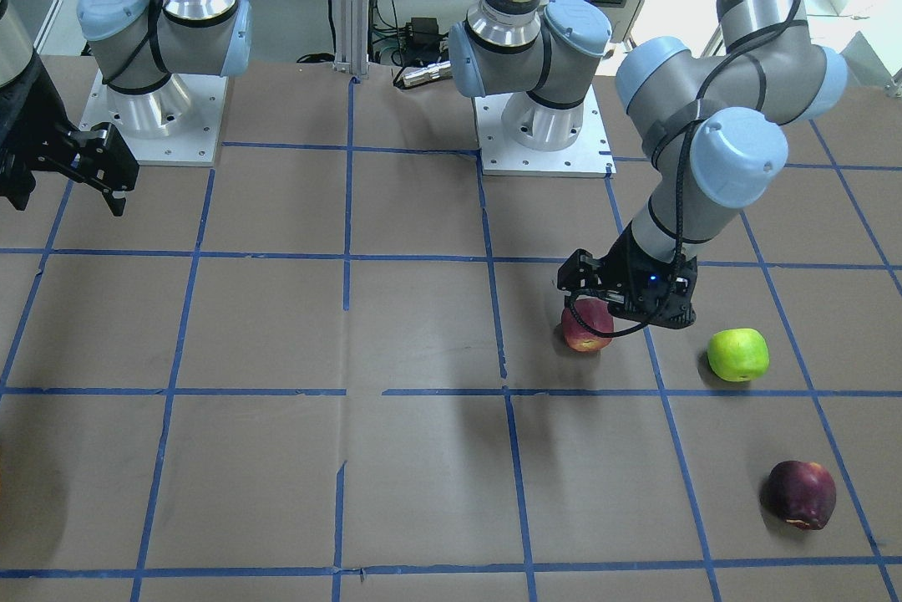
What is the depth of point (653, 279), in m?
0.61
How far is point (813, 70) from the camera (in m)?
0.57
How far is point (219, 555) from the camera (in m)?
0.74
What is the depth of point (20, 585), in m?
0.71
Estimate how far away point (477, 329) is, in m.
0.92
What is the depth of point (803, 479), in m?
0.75
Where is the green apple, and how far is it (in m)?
(734, 354), 0.840 m
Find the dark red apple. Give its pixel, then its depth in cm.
(803, 494), 74.6 cm
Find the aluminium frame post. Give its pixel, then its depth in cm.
(350, 50), 114.9 cm
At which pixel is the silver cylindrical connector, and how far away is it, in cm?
(431, 72), 117.6 cm
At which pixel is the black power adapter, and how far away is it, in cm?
(421, 47), 222.4 cm
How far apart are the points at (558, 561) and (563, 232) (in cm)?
54.2
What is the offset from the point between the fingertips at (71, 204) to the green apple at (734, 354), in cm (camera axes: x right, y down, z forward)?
80.8, 17.0, 27.2
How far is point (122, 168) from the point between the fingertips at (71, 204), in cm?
10.0
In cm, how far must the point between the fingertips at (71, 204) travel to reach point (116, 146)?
10.9
